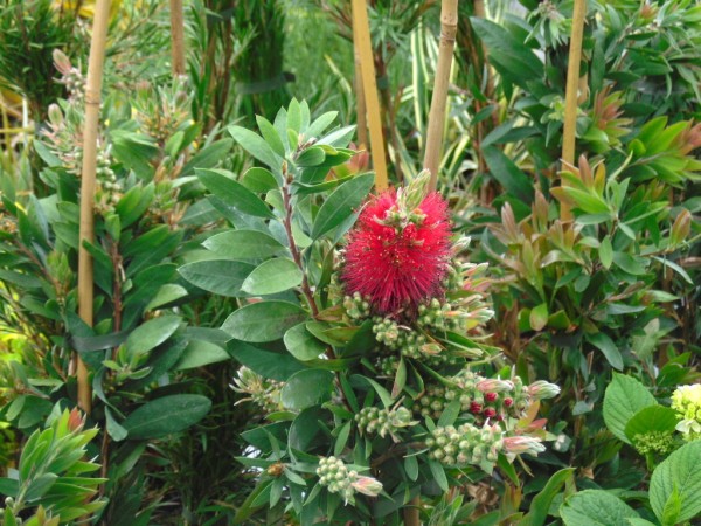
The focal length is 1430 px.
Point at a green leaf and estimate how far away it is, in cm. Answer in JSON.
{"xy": [166, 416], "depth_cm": 107.9}
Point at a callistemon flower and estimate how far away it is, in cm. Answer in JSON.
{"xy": [400, 249], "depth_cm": 88.5}
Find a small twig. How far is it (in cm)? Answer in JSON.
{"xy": [293, 244], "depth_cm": 92.1}
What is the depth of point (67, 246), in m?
1.093
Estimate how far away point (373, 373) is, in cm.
95.0
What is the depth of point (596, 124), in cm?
123.1
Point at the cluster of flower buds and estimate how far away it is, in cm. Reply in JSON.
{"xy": [484, 396], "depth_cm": 94.8}
